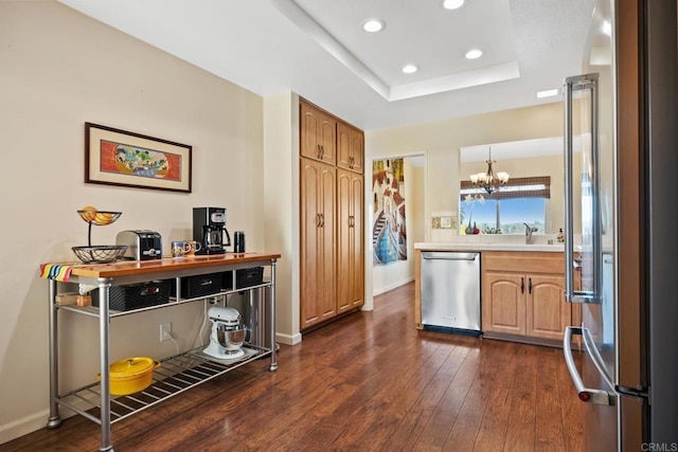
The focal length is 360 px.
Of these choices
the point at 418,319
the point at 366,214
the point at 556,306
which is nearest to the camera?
the point at 556,306

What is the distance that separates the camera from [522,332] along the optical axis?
3.30 m

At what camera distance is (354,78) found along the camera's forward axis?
3.12 meters

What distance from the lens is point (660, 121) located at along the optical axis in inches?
30.9

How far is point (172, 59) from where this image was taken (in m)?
2.70

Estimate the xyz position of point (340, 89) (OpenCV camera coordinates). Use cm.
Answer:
(1, -126, 333)

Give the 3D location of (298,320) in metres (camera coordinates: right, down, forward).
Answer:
(-0.39, 0.90, 3.42)

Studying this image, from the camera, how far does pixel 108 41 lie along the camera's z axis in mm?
2303

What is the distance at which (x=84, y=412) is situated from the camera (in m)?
1.89

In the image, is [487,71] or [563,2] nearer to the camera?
[563,2]

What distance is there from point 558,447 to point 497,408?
41 cm

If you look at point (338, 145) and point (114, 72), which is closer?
point (114, 72)

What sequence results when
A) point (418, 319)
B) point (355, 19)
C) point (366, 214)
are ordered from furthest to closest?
point (366, 214) > point (418, 319) > point (355, 19)

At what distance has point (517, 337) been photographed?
3355 mm

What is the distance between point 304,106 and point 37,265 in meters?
2.49

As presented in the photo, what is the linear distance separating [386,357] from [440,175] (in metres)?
2.33

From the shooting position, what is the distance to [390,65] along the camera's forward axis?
3.19m

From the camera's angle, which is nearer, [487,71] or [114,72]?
[114,72]

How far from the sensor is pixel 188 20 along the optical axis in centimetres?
226

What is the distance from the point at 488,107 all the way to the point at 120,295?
12.4 ft

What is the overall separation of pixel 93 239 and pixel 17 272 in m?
0.40

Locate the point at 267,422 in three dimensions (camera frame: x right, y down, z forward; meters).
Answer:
(-0.40, 1.10, 2.00)

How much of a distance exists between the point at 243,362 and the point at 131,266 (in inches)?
43.0
